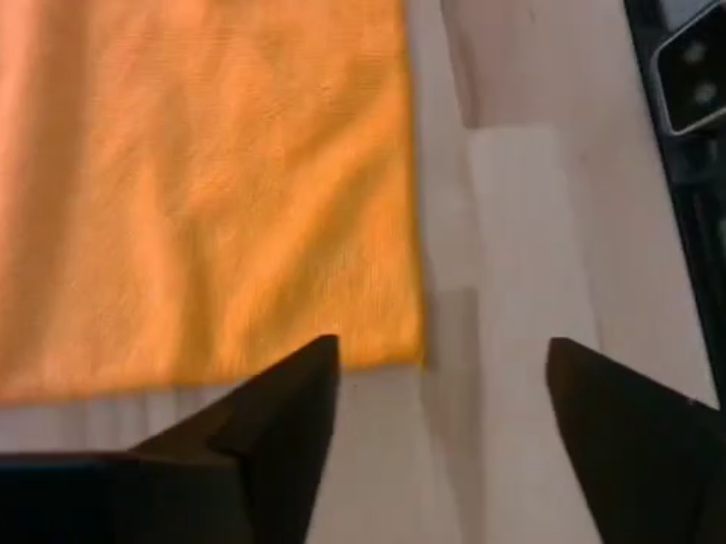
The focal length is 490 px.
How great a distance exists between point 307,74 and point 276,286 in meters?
0.093

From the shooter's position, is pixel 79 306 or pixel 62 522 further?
pixel 79 306

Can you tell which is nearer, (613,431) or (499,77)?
(613,431)

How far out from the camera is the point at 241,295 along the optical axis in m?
0.198

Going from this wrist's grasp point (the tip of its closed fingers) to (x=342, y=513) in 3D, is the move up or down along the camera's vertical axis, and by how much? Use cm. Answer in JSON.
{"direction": "down", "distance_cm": 7.2}

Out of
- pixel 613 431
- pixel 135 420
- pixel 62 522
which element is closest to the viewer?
pixel 62 522

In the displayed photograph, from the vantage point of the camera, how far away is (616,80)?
22.6 centimetres

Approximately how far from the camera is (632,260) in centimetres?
21.1

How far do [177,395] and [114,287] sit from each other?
0.048 meters

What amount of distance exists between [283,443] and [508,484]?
6.14 inches

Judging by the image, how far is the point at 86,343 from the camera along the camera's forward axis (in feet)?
0.627

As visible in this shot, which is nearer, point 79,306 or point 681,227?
point 79,306

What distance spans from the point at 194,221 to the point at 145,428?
0.080m

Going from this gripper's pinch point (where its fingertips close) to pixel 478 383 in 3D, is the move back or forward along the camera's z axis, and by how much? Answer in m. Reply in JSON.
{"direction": "forward", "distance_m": 0.090}

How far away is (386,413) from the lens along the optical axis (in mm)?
194

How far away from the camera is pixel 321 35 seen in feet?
0.717

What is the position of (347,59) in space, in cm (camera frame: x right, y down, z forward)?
(-0.6, -9.4, 21.7)

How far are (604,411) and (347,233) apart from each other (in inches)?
5.59

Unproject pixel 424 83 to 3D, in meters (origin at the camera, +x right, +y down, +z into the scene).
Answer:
(0.028, -0.084, 0.218)

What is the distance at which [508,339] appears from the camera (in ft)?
0.661

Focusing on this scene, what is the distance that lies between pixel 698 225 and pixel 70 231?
27.0cm

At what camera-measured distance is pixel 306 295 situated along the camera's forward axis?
19.9 centimetres

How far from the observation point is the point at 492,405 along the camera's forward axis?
0.645 ft

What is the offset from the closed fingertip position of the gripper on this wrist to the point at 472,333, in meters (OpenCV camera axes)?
(0.026, 0.005, 0.093)

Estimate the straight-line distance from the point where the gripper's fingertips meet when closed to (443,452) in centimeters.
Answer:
10.0

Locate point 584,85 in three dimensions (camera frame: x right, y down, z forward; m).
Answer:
(0.106, -0.089, 0.224)

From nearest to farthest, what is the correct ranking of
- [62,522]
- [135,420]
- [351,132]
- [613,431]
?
1. [62,522]
2. [613,431]
3. [135,420]
4. [351,132]
